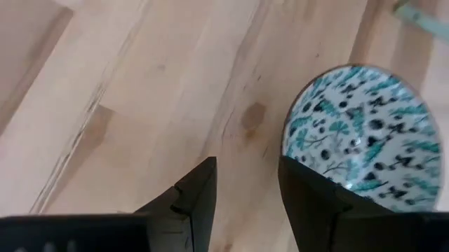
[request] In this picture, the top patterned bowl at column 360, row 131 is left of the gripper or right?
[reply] right
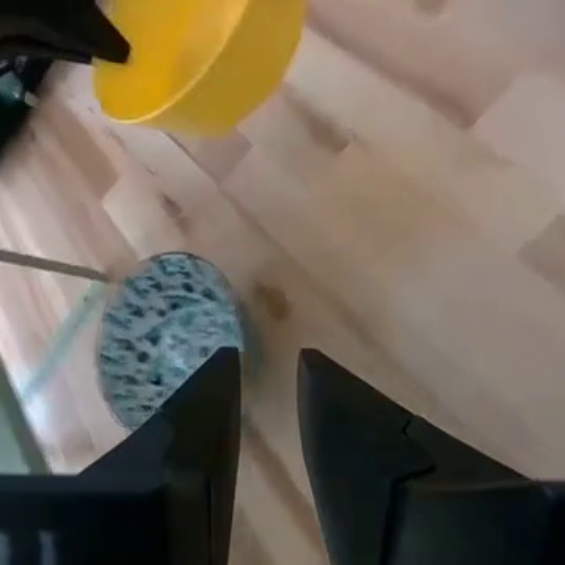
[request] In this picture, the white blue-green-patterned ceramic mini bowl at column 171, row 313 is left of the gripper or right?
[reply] left
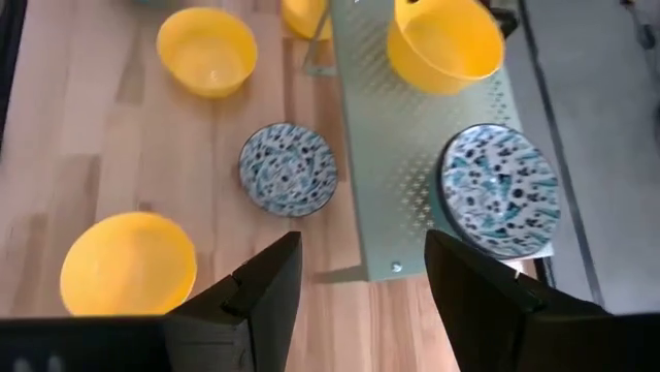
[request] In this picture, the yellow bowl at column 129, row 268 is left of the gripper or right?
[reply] left
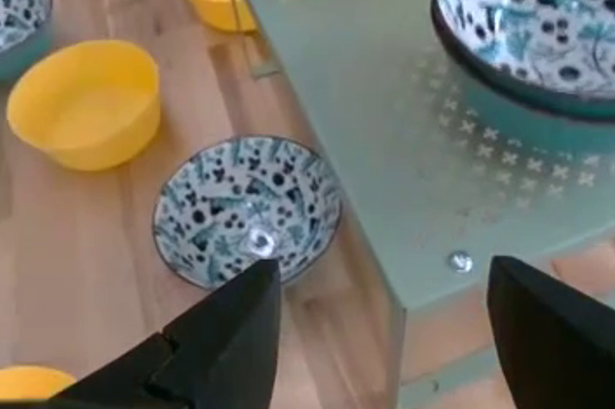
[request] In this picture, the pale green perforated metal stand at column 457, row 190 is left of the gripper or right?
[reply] right
